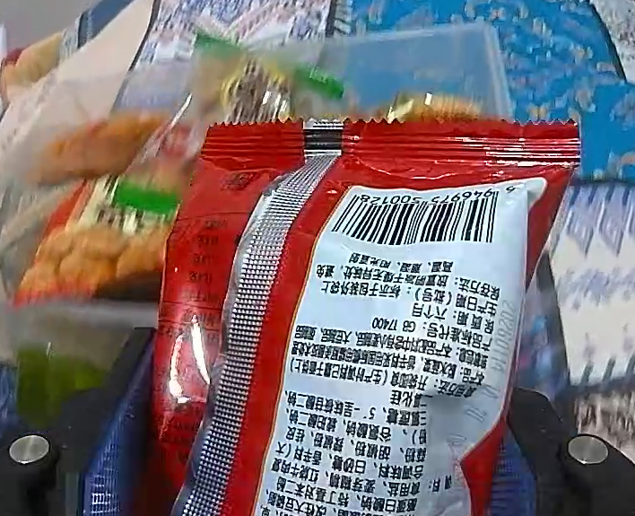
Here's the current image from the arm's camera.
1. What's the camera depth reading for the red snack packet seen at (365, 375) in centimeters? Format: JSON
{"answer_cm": 8.5}
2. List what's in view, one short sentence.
A red packet seen from the back, other snack packets, a clear plastic container, patterned fabrics and parts of a gripper.
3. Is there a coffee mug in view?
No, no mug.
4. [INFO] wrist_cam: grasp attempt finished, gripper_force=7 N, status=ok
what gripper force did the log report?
7 N
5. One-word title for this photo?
Snacks
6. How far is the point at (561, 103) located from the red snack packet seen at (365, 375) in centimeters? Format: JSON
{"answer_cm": 28.1}
